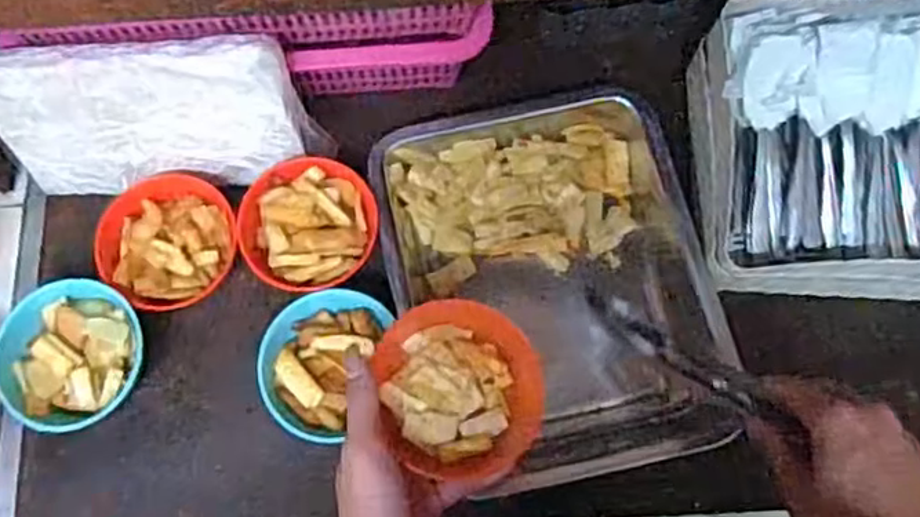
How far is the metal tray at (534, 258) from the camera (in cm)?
67.1
